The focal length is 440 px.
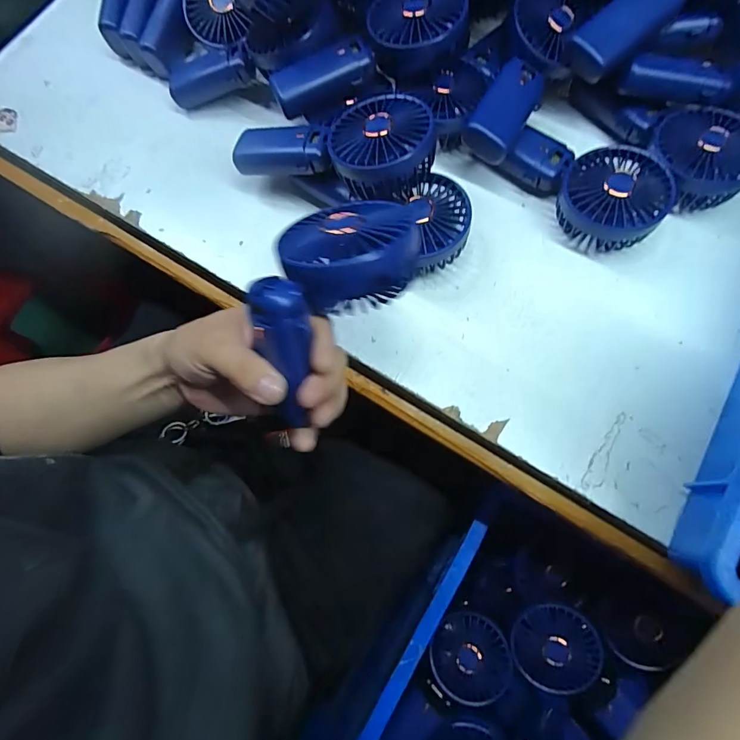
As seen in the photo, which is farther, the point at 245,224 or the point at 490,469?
the point at 245,224

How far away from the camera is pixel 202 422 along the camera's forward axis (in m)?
0.511

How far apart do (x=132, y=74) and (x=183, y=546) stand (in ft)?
1.720

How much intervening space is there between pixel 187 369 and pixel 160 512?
0.540 ft

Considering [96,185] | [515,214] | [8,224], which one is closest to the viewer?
[515,214]

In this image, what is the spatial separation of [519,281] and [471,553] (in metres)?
0.311

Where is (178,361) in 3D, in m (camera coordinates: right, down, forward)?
(-0.123, -0.005, 0.279)

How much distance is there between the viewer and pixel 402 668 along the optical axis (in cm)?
47.3

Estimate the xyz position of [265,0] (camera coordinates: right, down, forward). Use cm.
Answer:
(-8.6, -30.4, 36.0)

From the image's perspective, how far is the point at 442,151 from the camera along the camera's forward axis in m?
0.435

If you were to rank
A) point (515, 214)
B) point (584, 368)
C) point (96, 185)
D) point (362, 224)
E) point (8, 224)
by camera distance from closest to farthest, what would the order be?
1. point (362, 224)
2. point (584, 368)
3. point (515, 214)
4. point (96, 185)
5. point (8, 224)

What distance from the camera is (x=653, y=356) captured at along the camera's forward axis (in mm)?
367

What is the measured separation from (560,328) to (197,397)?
0.302 meters

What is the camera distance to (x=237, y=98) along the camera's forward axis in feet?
1.552

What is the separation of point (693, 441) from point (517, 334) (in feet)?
0.518

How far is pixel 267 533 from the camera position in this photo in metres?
0.451

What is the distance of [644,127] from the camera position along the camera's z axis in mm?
400

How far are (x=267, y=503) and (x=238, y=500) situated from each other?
0.031 metres

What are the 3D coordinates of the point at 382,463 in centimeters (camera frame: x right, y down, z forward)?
(1.6, 11.5, 54.0)

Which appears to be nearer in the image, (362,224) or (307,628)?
(362,224)

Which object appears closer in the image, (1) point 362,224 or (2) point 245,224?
(1) point 362,224

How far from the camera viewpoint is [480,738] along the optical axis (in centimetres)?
46.2

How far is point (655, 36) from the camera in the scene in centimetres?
38.0
